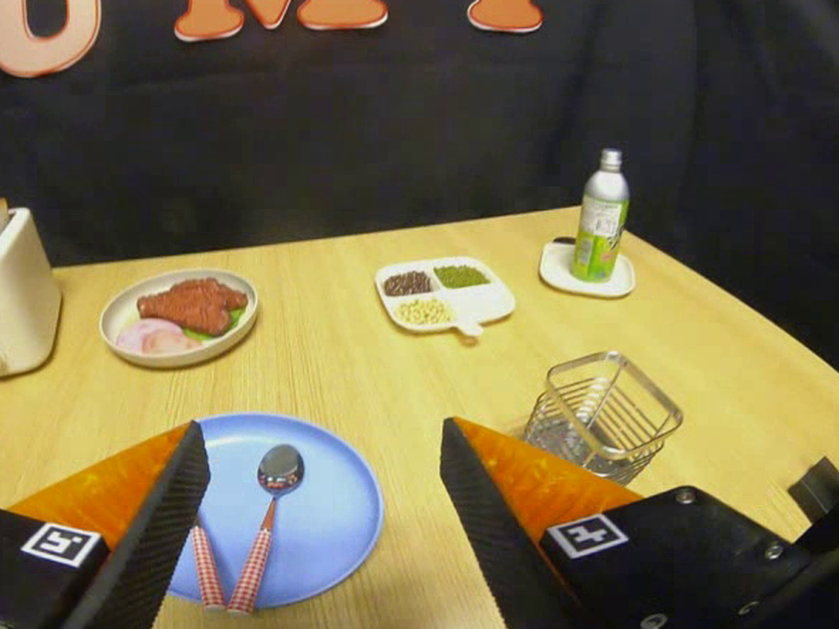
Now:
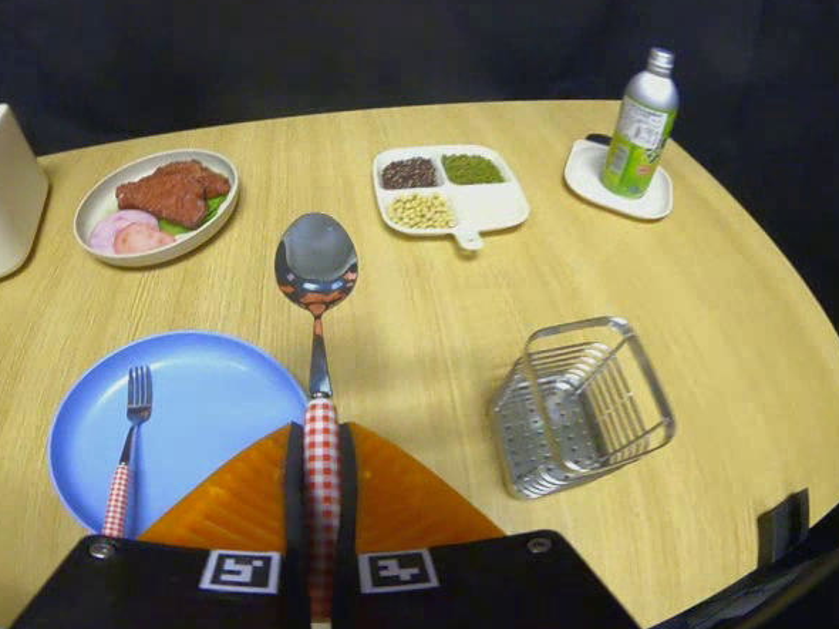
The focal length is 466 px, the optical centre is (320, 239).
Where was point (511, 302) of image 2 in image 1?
[515, 374]
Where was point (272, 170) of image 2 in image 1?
[282, 288]
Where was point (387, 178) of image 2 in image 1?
[389, 288]
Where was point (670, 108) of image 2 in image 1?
[623, 200]
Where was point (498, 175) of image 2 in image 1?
[484, 278]
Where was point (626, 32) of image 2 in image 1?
[577, 140]
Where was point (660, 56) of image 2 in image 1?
[610, 155]
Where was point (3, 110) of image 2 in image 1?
[25, 213]
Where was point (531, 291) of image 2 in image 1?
[530, 364]
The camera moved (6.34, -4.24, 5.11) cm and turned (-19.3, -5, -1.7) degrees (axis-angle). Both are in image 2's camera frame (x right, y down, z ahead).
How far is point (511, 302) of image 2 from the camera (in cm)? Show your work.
Same point in image 1: (515, 374)
Lens distortion: too large to triangulate
Depth ~ 37.1 cm
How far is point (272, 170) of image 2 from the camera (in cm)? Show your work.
Same point in image 1: (282, 288)
Lens distortion: too large to triangulate
Depth ~ 56.9 cm
